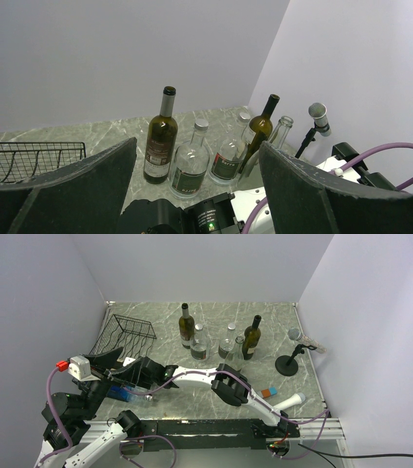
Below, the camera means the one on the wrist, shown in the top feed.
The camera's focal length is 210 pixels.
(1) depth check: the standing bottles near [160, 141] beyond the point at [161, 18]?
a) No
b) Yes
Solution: a)
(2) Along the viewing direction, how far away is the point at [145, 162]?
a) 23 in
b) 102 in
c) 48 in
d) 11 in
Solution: a)
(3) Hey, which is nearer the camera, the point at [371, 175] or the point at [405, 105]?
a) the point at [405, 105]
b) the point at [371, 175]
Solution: b)
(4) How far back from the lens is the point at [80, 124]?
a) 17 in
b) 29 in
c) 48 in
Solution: b)
